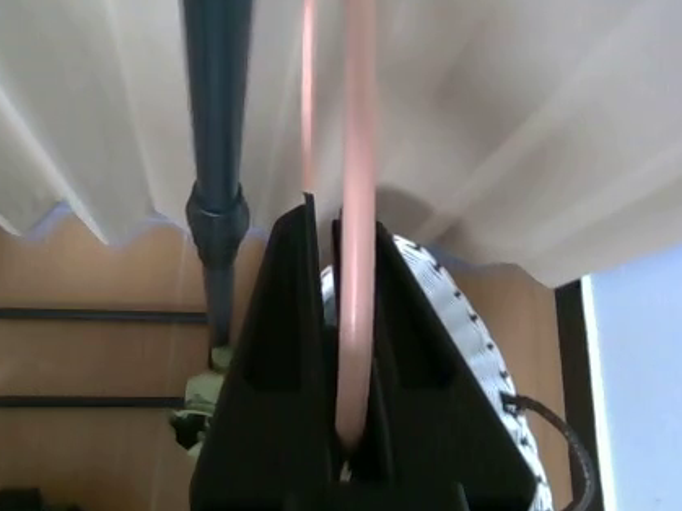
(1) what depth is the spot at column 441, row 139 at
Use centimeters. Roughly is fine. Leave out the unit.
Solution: 74
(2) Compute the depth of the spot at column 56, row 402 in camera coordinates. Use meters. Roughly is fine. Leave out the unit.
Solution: 0.88
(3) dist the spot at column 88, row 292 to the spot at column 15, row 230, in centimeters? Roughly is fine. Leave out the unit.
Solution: 17
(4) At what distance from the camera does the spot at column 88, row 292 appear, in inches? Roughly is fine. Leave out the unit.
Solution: 37
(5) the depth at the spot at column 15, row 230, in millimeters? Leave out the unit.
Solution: 889
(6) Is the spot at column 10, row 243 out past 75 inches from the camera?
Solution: no
